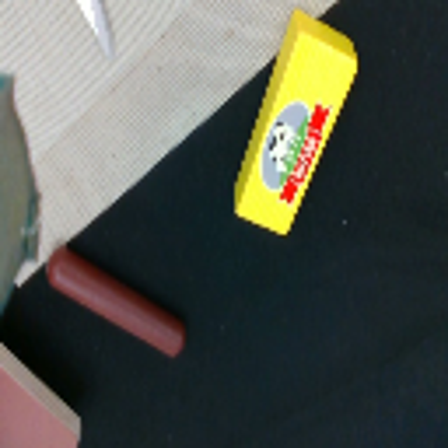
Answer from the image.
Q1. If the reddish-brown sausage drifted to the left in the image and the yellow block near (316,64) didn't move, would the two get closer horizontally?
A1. no

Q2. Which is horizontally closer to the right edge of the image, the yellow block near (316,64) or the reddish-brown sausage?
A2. the yellow block

